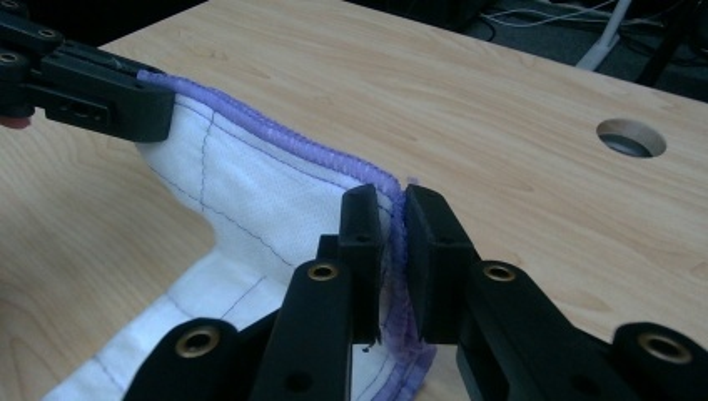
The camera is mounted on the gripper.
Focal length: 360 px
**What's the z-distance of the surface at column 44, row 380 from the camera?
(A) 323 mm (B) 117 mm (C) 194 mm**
C

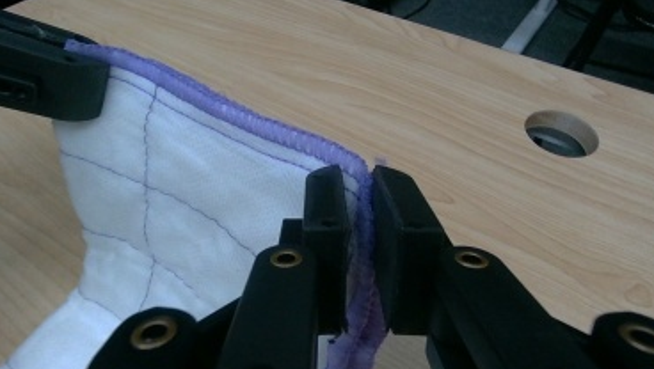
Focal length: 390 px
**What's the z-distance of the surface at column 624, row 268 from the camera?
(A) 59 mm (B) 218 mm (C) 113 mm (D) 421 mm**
B

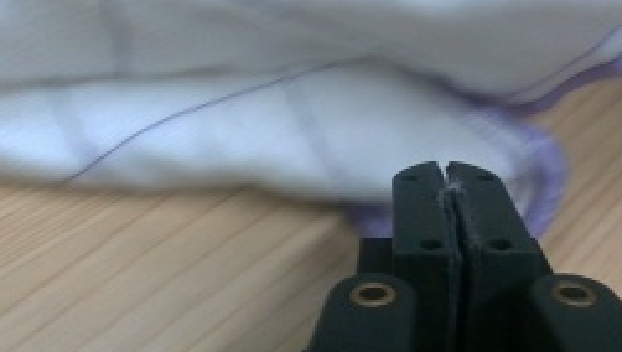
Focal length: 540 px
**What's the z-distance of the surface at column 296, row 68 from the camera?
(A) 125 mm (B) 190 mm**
A

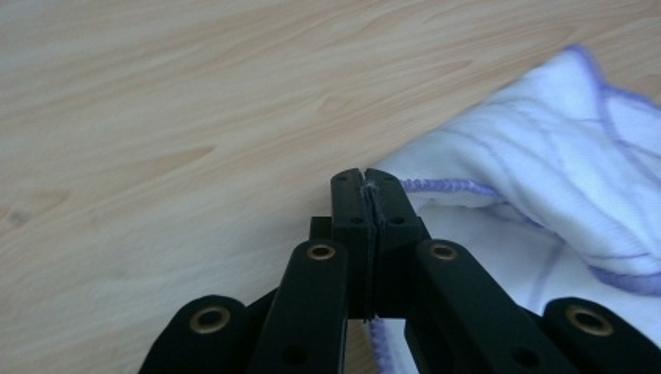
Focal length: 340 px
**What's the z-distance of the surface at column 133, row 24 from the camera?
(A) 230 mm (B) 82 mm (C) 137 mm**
A

